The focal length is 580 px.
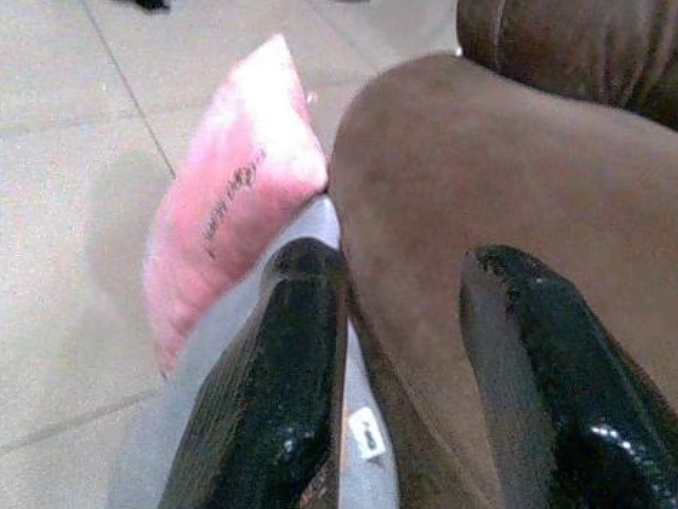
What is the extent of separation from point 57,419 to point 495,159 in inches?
22.45

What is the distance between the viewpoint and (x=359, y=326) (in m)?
0.435

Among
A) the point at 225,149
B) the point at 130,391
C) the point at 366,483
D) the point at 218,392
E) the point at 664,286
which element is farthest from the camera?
the point at 130,391

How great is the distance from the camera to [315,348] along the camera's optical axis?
6.8 centimetres

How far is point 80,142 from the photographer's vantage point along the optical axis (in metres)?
0.973

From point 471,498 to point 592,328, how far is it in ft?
1.033

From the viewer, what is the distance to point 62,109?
40.01 inches

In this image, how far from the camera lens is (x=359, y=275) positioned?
0.437 m

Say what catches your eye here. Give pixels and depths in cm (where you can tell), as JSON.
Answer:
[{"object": "seat", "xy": [545, 183], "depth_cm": 48.0}, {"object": "grey pillow", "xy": [153, 466]}]

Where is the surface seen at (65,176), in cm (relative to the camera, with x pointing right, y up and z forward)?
(-43.2, 12.3, 91.8)

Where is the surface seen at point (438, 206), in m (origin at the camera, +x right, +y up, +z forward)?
(0.079, 0.038, 0.456)

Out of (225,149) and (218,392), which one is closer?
(218,392)

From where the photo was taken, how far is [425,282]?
0.413 m

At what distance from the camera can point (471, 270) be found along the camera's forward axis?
9.8 centimetres

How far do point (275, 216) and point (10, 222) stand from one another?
20.53 inches

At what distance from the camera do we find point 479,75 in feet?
2.053

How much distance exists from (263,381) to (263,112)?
1.768 ft

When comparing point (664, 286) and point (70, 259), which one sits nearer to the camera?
point (664, 286)
